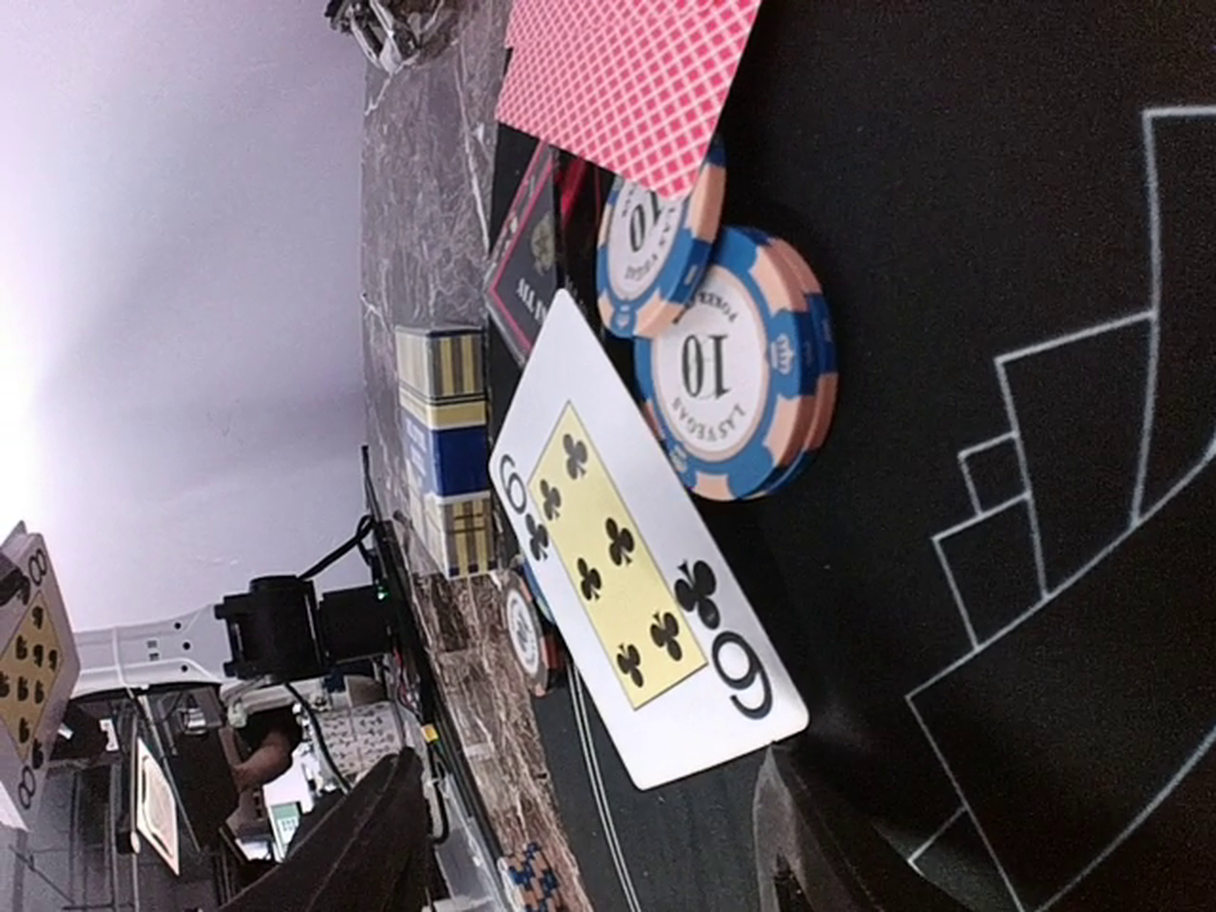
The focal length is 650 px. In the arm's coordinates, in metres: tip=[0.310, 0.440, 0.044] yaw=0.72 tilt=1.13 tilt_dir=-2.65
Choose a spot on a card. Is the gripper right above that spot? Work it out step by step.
Card: pixel (690, 684)
Where the gripper would land: (716, 744)
Error right in the image ≈ -0.008 m
Error up in the image ≈ 0.008 m
Image right, in the arm's axes = (cos(yaw), sin(yaw)) = (cos(0.72), sin(0.72)) = (0.752, 0.659)
Image up, in the arm's axes = (-sin(yaw), cos(yaw)) = (-0.659, 0.752)
Move = error right × image right + error up × image up = -0.008 × (0.752, 0.659) + 0.008 × (-0.659, 0.752) = (-0.011, 0.001) m
Goal = tip + move = (0.310, 0.440) + (-0.011, 0.001) = (0.299, 0.441) m
Length of the move = √((-0.011)² + 0.001²) = 0.011 m
Lined up (within 0.02 m)? 0.011 < 0.02, so yes
